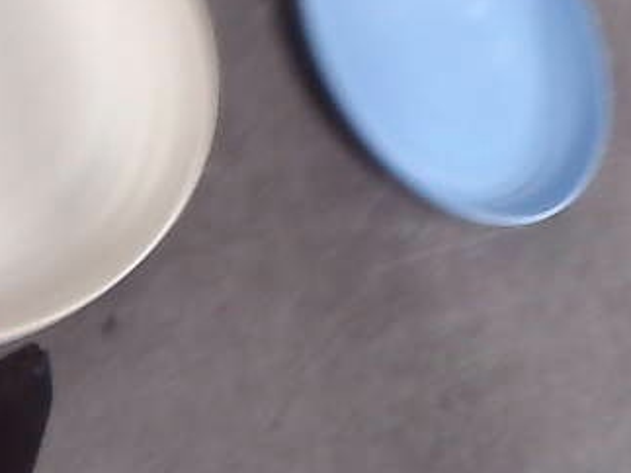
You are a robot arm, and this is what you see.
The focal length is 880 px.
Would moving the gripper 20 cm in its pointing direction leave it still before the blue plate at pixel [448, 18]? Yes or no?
Yes
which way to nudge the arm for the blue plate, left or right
Right
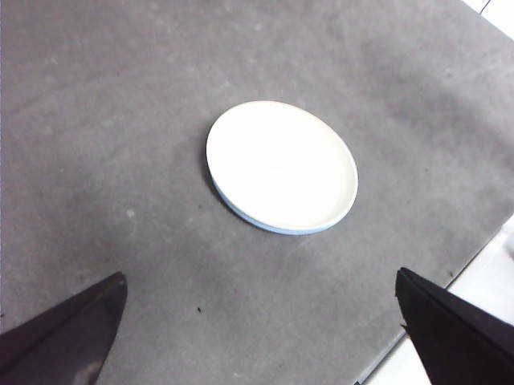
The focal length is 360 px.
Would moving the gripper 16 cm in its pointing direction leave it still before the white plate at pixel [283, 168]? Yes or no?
Yes
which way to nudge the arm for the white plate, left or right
Right
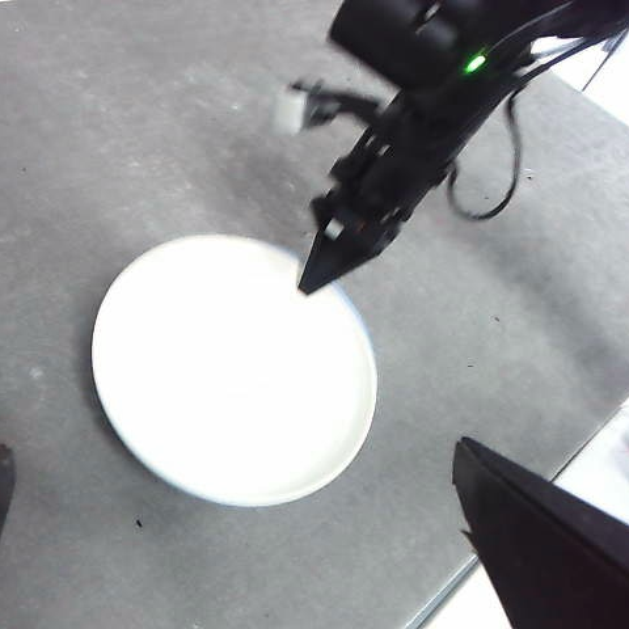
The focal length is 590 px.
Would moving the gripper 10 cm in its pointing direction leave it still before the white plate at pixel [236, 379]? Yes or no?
Yes
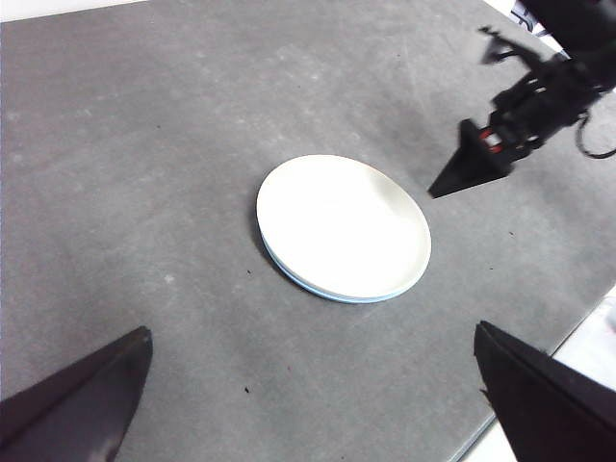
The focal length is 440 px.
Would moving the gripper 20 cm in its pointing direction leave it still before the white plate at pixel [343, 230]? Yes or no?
Yes
